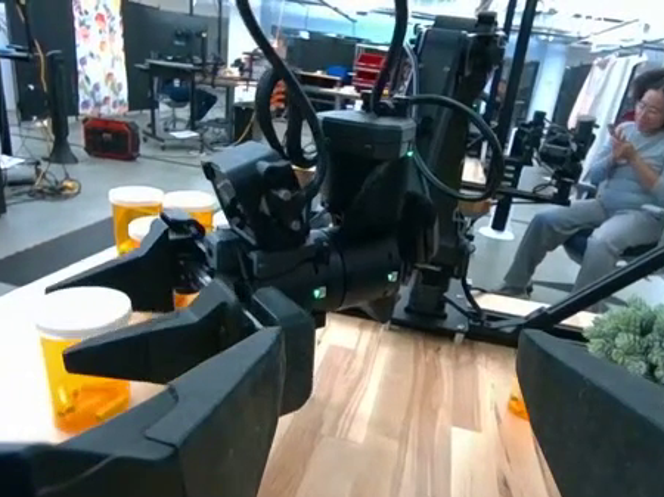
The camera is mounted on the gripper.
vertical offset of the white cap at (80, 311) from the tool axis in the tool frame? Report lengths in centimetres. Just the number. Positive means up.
-4.7
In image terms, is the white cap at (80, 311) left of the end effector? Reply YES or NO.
YES
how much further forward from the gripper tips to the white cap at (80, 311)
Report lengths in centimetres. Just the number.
12.2
